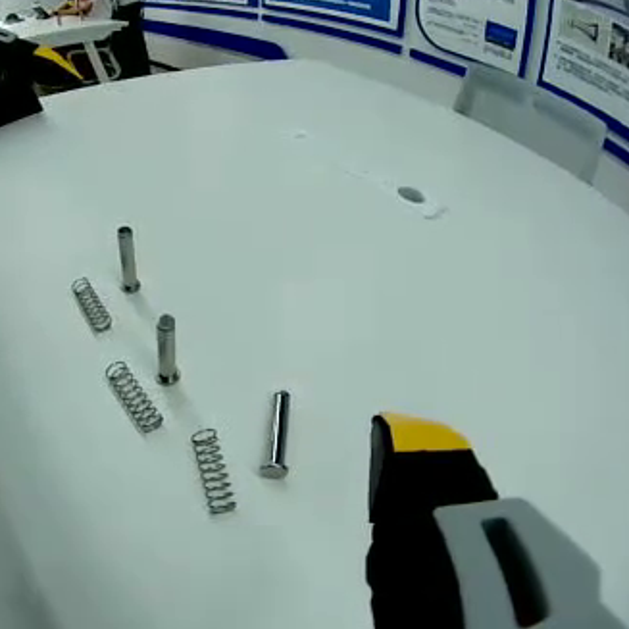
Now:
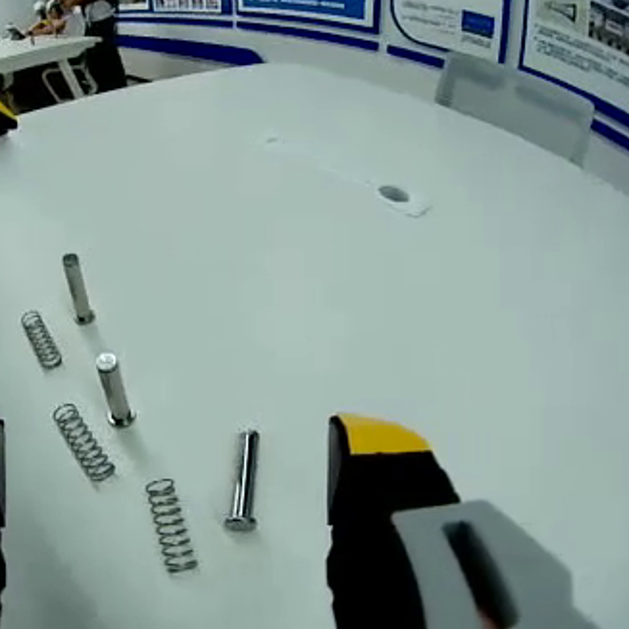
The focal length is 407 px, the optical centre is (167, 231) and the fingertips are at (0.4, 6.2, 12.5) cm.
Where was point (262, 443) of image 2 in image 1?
[292, 403]
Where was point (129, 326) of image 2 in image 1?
[174, 295]
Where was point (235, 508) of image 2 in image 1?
[269, 457]
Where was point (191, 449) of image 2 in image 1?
[230, 406]
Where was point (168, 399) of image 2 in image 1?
[209, 361]
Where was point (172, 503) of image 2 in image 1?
[214, 451]
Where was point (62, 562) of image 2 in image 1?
[113, 504]
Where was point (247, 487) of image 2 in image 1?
[279, 439]
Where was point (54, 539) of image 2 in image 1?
[107, 483]
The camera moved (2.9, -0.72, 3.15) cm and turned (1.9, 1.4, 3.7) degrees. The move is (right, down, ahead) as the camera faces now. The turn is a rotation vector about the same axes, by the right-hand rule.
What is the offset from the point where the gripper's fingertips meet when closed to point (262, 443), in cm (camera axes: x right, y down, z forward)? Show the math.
In image 1: (292, 403)
Lens distortion: too large to triangulate
Estimated depth ≈ 21.0 cm
Right of the camera ≈ 5.6 cm
Down from the camera ≈ 12.4 cm
From the fingertips = (right, down, depth) - fingertips = (5.6, 12.4, 21.0) - (0.4, 6.2, 12.5) = (5.2, 6.2, 8.5) cm
If I closed now, would that point be between the fingertips? no
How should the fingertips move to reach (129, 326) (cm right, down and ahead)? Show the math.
In image 1: (174, 295)
Lens distortion: small
Without the rotation = (174, 295) rotated by (-1.9, -1.4, -3.7) degrees = (169, 309)
Parallax in x = 169 - 129 = 40 px
Pixels from centre = 169 - 167 = 2 px
Depth = (focal length · move right - pixels from centre · move ahead) / parallax = (407 · 2.9 - 2 · 3.15) / 40 = (1180.3 - 6.3) / 40 = 1174 / 40 = 29.4 cm
Right of the camera = (x - centre x) · depth / focal length = (129 - 167) · 29.4 / 407 = -2.7 cm
Down from the camera = (y - centre y) · depth / focal length = (326 - 231) · 29.4 / 407 = 6.9 cm
From the fingertips = (right, down, depth) - fingertips = (-2.7, 6.9, 29.4) - (0.4, 6.2, 12.5) = (-3.1, 0.7, 16.9) cm
If I closed now, would that point be between the fingertips? no
